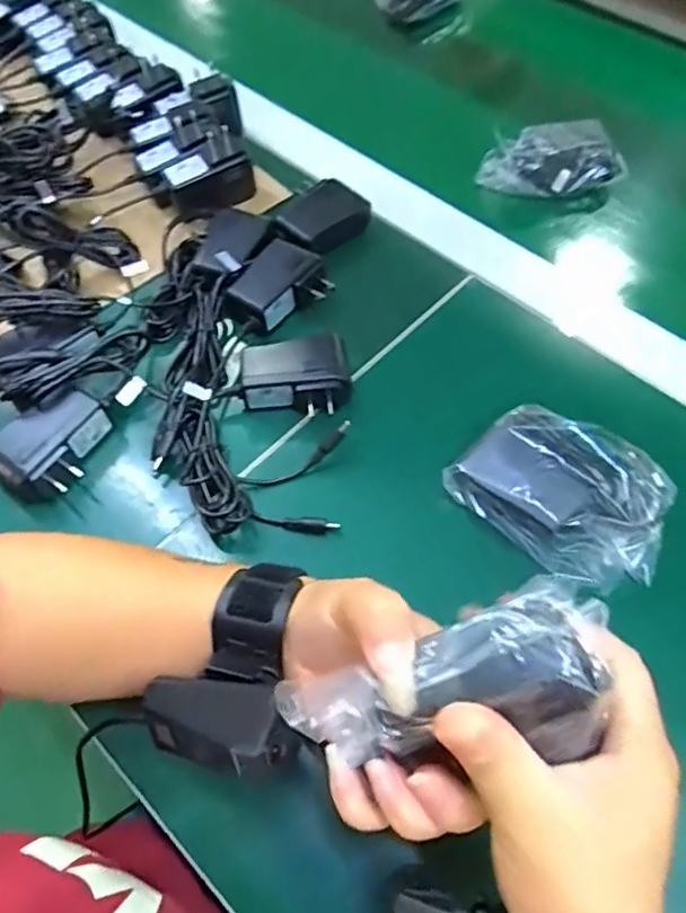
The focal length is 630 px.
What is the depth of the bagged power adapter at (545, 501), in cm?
36.7
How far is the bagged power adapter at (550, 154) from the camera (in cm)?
54.8
